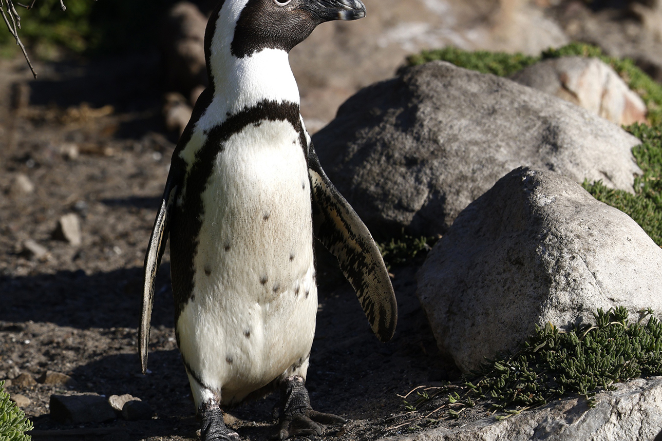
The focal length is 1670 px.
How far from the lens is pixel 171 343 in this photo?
1085cm

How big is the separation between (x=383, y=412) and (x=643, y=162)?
334 centimetres

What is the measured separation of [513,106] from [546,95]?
0.37m

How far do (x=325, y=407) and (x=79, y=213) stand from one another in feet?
24.4

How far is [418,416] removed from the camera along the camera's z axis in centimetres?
742

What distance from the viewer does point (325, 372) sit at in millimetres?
9426

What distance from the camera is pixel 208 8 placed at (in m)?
21.4

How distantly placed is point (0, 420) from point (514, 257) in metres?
2.77

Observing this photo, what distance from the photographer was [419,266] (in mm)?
10384

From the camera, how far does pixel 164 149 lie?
60.0 feet

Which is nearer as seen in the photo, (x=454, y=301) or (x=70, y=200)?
(x=454, y=301)

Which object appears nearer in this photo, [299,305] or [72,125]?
[299,305]

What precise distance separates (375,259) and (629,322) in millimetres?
1570

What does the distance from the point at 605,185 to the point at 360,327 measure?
1696 mm

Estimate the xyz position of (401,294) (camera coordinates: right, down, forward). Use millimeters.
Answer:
(426, 448, 10131)

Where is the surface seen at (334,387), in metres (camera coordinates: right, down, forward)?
(0.02, 0.91, 9.11)

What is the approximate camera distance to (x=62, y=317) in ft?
38.4

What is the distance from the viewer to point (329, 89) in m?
17.4

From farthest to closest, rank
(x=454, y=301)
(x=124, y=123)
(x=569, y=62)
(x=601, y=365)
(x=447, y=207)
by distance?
(x=124, y=123) > (x=569, y=62) > (x=447, y=207) > (x=454, y=301) > (x=601, y=365)

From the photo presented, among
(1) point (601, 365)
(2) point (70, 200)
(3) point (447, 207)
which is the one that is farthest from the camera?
(2) point (70, 200)

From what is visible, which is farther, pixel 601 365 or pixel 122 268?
pixel 122 268

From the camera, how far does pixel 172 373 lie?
33.2 ft

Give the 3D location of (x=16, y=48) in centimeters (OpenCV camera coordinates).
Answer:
(-449, -245, 2369)
